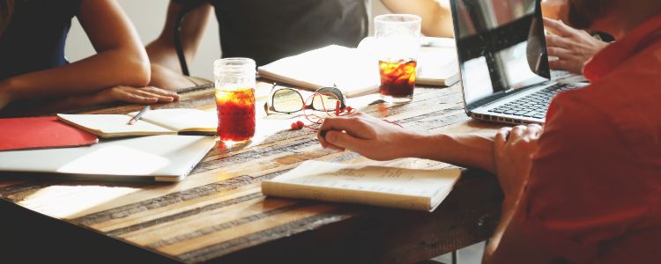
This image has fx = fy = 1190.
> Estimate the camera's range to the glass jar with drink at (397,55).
200 centimetres
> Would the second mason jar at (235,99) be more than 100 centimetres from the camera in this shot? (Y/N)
Y
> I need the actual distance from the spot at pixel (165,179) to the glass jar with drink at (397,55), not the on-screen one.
55 centimetres
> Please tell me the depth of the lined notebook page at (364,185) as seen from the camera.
154 centimetres
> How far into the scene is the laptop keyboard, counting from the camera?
195 centimetres
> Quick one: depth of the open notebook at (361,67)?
219 centimetres
